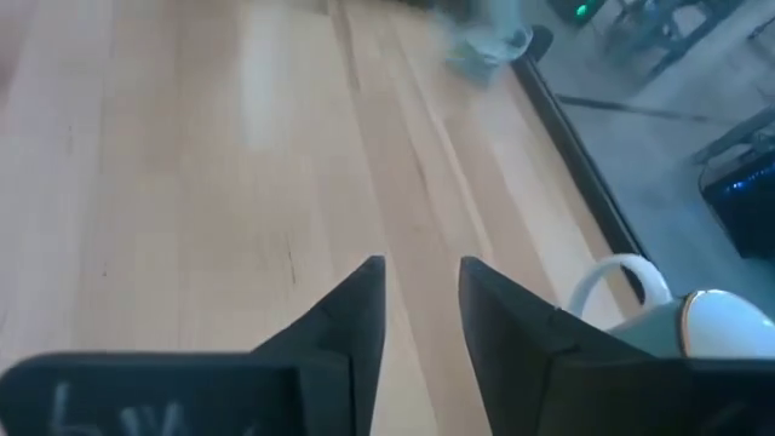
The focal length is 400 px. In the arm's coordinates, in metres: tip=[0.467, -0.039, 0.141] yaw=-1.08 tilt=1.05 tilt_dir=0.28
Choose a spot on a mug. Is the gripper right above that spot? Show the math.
Mug: pixel (709, 325)
Where the gripper would land: (313, 400)
Gap right in the picture ≈ 0.174 m
Gap up in the picture ≈ 0.024 m
Picture right, in the arm's axes = (cos(yaw), sin(yaw)) = (cos(-1.08), sin(-1.08)) = (0.471, -0.882)
Picture up, in the arm's axes = (-sin(yaw), cos(yaw)) = (0.882, 0.471)
Move = gap right × picture right + gap up × picture up = 0.174 × (0.471, -0.882) + 0.024 × (0.882, 0.471) = (0.103, -0.142) m
New position = tip + move = (0.467, -0.039) + (0.103, -0.142) = (0.570, -0.181) m
Length of the move = √(0.103² + (-0.142)²) = 0.175 m
Lined up (within 0.02 m)? 0.175 ≥ 0.02, so no
